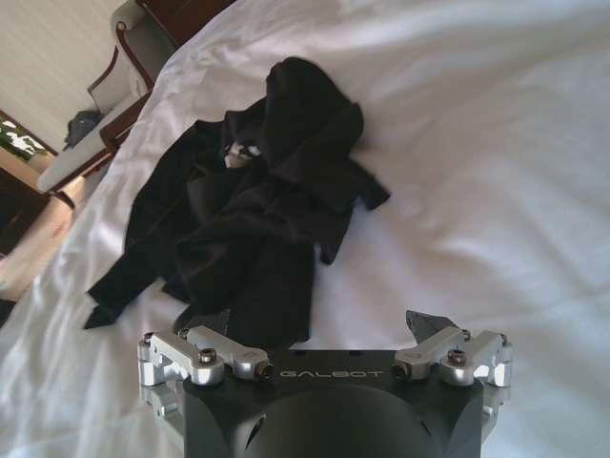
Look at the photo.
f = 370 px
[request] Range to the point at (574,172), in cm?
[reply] 23.7 centimetres
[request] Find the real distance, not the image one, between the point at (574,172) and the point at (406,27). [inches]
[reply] 12.8 inches
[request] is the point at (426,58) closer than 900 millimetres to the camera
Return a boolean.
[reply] True
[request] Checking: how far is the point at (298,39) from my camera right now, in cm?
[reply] 66.4 centimetres
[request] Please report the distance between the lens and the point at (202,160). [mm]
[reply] 556 millimetres
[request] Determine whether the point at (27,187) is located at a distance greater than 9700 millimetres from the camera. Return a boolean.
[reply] False
